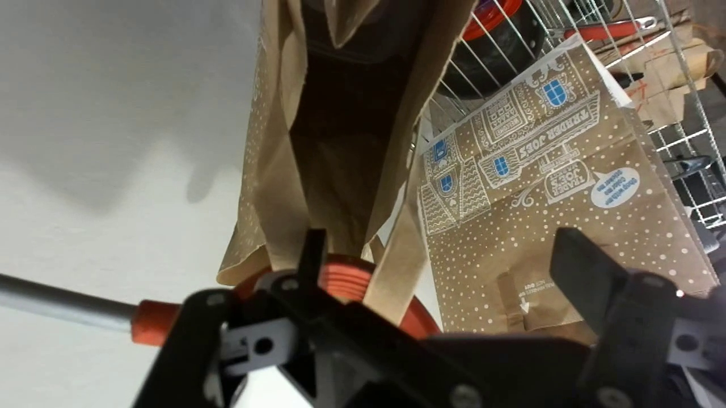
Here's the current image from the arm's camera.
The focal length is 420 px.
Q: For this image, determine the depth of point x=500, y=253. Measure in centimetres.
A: 54.7
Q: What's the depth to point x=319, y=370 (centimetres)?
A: 9.8
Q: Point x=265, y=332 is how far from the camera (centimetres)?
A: 11.3
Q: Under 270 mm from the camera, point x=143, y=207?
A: Nope
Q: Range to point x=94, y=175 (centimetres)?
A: 39.1
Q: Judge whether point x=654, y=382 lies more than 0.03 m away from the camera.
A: Yep
